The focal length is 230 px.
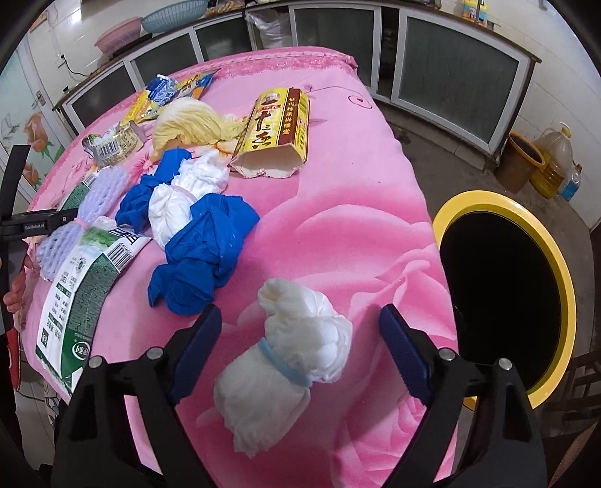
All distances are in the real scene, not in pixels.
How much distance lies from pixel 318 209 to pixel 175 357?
0.437 feet

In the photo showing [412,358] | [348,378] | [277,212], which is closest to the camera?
[412,358]

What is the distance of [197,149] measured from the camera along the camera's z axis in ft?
0.755

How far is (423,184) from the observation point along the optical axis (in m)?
0.879

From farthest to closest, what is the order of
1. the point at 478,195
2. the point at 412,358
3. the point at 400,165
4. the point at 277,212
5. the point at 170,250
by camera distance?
the point at 478,195
the point at 400,165
the point at 277,212
the point at 170,250
the point at 412,358

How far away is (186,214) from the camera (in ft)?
0.457

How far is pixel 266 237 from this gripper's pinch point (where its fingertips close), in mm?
55

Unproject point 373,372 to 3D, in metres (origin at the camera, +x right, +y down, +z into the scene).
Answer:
(0.038, 0.067, 0.103)

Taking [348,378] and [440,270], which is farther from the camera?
[440,270]

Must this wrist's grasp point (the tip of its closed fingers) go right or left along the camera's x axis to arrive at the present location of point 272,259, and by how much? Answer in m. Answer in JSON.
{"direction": "left", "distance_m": 0.019}

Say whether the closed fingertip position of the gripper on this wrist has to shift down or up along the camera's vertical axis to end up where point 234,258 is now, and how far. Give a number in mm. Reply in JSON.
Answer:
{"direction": "up", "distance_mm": 27}

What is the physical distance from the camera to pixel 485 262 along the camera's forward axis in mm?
279

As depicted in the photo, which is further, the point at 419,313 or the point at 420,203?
the point at 420,203

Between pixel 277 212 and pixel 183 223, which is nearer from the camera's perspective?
pixel 183 223

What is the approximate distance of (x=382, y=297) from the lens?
125 millimetres

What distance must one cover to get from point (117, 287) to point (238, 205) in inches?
4.91

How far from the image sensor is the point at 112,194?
0.179 m

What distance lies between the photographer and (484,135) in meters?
0.757

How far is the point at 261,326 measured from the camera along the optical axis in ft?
0.399

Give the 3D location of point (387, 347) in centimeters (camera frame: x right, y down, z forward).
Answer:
(4.2, 5.0, 9.9)

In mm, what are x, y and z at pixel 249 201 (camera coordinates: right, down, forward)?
(-41, -33, 177)

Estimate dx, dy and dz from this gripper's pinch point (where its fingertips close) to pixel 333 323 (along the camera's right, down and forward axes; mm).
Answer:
(11, -7, -46)

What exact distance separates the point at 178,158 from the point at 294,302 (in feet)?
0.516

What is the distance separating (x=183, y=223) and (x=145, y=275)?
0.188 ft

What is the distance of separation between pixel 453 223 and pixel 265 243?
0.222m

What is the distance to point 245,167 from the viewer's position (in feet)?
0.603
